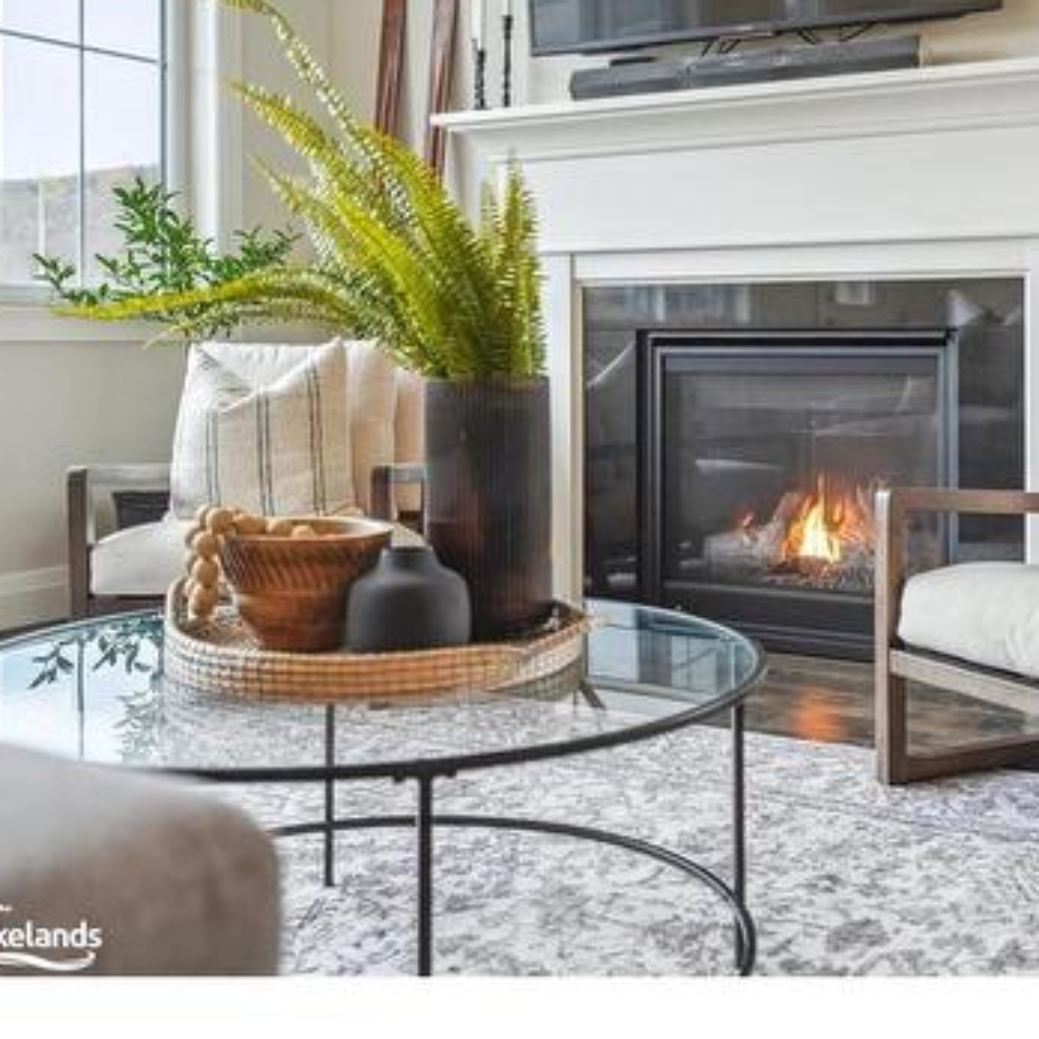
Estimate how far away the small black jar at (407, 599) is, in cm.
176.1
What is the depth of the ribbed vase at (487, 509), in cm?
193.2
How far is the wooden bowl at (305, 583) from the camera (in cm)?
179.9
